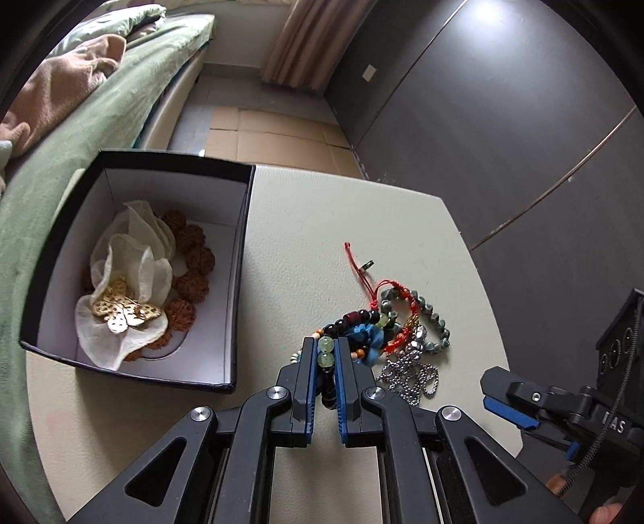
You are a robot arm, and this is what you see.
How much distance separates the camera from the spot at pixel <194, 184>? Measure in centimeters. roughly 12.3 centimeters
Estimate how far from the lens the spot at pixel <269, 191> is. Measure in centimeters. roughly 19.5 centimeters
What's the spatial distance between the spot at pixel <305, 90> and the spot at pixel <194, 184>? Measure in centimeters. roughly 159.9 centimeters
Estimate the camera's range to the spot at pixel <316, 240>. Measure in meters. roughly 0.193 meters
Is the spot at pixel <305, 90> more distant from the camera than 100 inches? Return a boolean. false
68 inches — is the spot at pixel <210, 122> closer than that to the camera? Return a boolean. true
